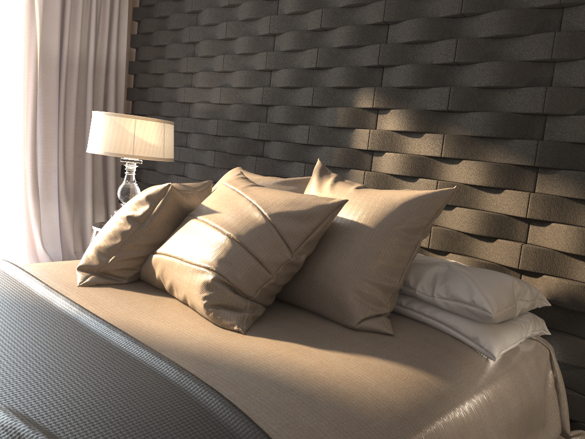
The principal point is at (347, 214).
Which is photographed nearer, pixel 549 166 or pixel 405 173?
pixel 549 166

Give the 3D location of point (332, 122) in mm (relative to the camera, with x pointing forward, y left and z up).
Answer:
(2547, 78, 465)

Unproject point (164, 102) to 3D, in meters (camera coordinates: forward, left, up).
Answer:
(3.55, 1.29, 0.79)

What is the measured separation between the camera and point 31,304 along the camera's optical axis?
4.52 feet

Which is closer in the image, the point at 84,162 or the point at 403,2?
the point at 403,2

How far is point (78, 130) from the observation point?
374cm

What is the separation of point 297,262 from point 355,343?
31 centimetres

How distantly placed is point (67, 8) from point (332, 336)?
3.32 metres

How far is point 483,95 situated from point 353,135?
0.68m

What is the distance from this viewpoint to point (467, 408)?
4.18ft

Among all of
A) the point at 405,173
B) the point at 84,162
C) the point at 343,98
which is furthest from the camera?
the point at 84,162

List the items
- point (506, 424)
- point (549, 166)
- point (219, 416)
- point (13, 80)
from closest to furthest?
point (219, 416)
point (506, 424)
point (549, 166)
point (13, 80)

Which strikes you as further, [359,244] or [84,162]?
[84,162]

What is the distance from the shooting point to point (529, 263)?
192 cm

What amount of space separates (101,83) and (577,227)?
3.49 metres

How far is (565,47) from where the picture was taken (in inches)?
72.2

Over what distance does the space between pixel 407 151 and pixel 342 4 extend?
84 cm

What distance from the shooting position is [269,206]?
157cm

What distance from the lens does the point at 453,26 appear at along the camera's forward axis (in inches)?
84.7

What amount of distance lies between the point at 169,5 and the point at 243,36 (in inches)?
36.3

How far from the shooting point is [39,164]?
11.4ft

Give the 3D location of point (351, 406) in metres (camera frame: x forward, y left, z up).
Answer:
(1.11, -0.01, -0.42)

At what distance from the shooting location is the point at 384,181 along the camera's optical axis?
2.36 meters
